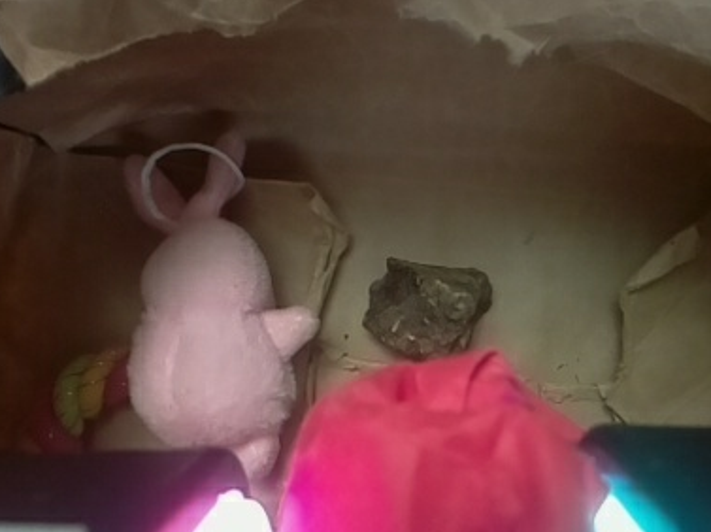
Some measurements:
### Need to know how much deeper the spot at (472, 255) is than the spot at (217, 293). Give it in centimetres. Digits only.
4.3

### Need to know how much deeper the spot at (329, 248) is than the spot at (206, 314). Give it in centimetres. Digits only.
3.9

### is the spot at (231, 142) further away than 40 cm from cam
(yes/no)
no

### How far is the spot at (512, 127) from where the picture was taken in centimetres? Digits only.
20.0

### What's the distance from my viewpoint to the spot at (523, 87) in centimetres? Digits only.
18.4

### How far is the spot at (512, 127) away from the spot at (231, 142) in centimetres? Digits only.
8.9

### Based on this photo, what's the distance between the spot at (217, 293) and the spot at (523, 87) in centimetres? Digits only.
10.7

